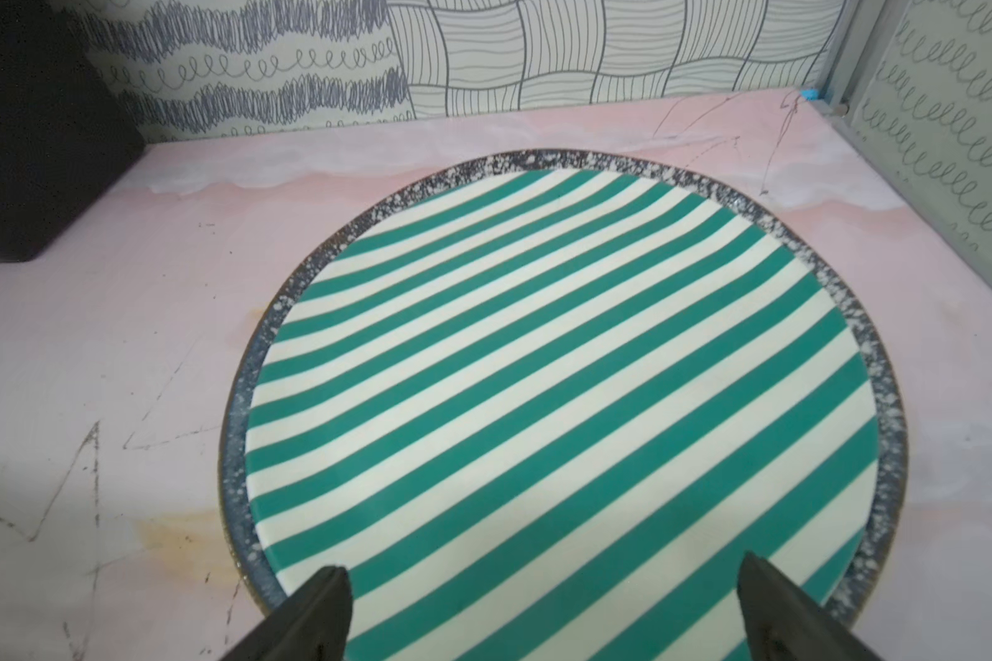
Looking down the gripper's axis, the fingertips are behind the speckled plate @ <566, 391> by 9 centimeters.
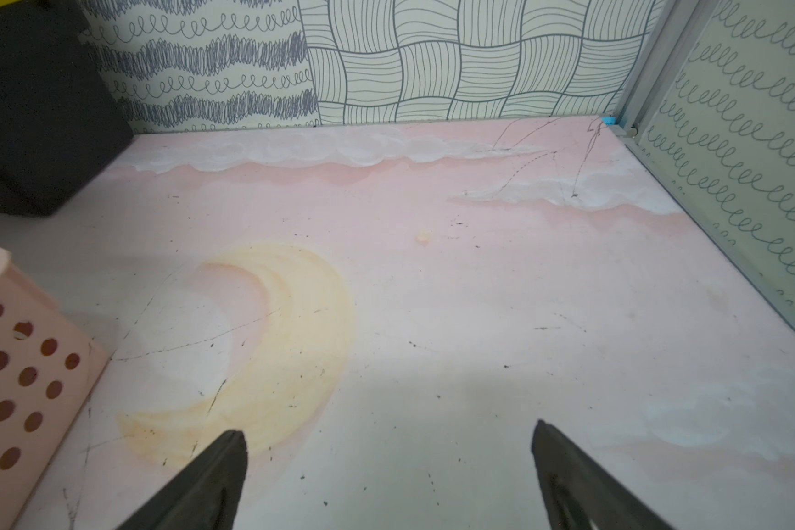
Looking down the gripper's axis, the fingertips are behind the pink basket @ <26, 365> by 5 centimeters.
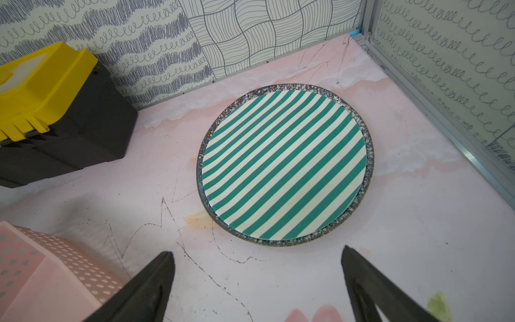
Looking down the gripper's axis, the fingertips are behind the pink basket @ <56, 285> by 11 centimeters.
